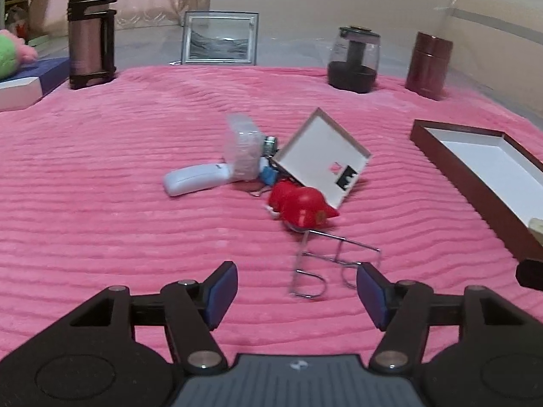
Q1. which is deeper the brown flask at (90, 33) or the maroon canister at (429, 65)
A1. The maroon canister.

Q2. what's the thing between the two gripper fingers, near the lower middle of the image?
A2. a bent metal wire rack or stand

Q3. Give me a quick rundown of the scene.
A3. A black gripper is open over a surface covered with wrinkled pink fabric. In the middle there's a small cluster with a bent wire rack, a shiny red object, a white item with a rounded end and a tilted white box or lid. Containers and a picture frame stand along the back, and a shallow brown-edged tray with a white interior is on the right.

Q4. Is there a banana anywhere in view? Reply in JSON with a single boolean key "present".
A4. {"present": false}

